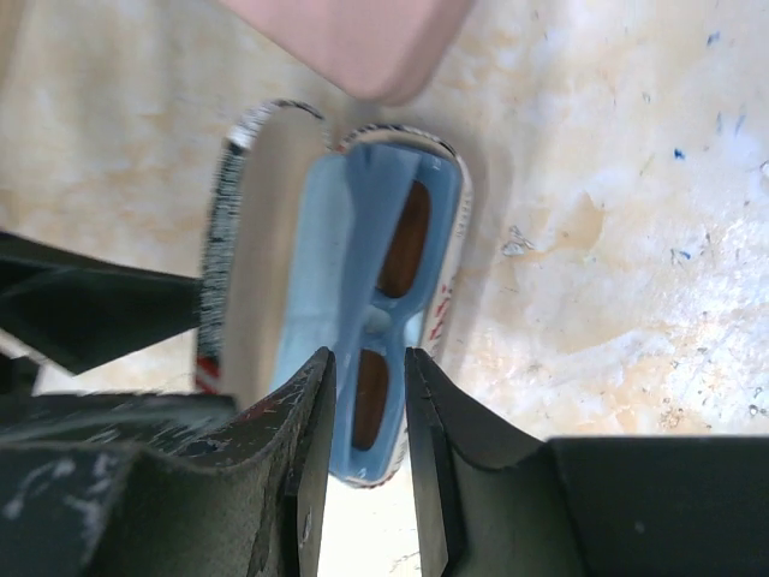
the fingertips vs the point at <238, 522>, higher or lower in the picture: Higher.
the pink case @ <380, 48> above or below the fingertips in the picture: Above.
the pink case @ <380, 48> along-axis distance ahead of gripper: 0.087 m.
